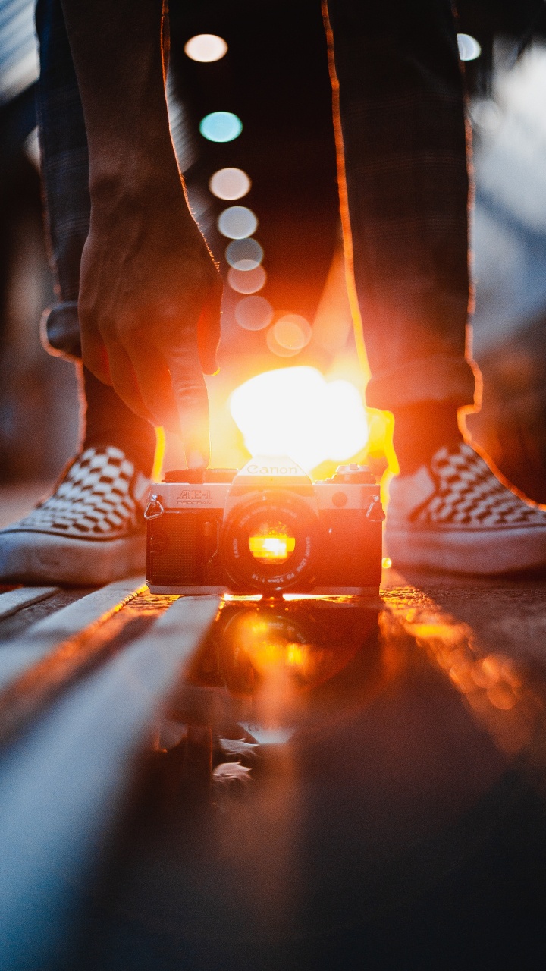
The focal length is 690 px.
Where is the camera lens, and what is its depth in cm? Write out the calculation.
Pixel: (270, 543)
Edges: (247, 589), (294, 494)
Apparent span = sqrt((294 - 247)^2 + (589 - 494)^2) = 106 px
Actual span ≈ 6.3 cm
Distance from the camera = focal length * actual span / apparent span = 690 * 6.3 / 106 = 41.0 cm
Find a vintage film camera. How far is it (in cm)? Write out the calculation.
Pixel: (265, 530)
Edges: (149, 532), (380, 530)
Apparent span = sqrt((380 - 149)^2 + (532 - 530)^2) = 231 px
Actual span ≈ 13.9 cm
Distance from the camera = focal length * actual span / apparent span = 690 * 13.9 / 231 = 41.5 cm
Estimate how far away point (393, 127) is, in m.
0.511
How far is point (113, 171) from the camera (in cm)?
38.5
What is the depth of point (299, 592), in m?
0.408
